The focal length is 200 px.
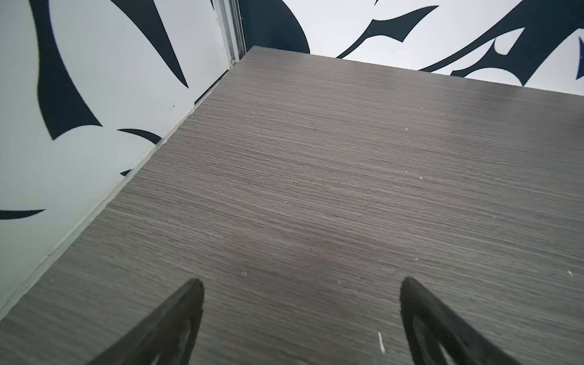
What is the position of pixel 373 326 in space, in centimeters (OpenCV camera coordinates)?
(4.9, 9.3, 13.3)

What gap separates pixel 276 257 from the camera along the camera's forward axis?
160 mm

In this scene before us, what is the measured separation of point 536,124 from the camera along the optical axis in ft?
0.887

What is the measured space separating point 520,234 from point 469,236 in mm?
46

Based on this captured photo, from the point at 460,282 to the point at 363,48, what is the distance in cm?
37.5

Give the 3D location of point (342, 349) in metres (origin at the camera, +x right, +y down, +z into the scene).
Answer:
(0.026, 0.101, 0.126)

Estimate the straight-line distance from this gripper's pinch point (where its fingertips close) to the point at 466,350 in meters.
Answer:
0.060

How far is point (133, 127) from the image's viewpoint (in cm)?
26.7

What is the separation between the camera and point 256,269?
0.155m

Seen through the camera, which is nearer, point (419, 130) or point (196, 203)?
point (196, 203)

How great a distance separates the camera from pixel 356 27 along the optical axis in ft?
1.192

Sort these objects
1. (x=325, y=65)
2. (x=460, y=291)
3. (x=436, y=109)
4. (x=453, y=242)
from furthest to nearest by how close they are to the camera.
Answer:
(x=325, y=65) > (x=436, y=109) > (x=453, y=242) > (x=460, y=291)

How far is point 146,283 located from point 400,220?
8.13 inches

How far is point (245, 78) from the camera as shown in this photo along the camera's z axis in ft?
1.077

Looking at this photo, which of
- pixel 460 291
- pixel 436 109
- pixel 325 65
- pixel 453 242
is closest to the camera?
pixel 460 291

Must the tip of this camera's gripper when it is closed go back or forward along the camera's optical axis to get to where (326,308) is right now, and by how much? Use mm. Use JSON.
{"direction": "forward", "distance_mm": 45}

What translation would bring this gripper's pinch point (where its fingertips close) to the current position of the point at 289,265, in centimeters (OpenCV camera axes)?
(-0.7, 1.5, 6.2)

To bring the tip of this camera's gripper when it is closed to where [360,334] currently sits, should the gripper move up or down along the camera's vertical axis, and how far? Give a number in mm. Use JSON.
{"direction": "down", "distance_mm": 45}

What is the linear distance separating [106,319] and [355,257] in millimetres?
177

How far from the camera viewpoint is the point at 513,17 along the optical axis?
304mm

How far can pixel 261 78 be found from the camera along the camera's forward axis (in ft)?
1.087

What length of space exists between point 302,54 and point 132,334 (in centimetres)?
41.5

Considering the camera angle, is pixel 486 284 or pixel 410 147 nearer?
pixel 486 284

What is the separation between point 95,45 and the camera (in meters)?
0.212

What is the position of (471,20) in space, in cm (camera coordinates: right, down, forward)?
(26.8, -22.4, 31.8)

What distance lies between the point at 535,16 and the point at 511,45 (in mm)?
37
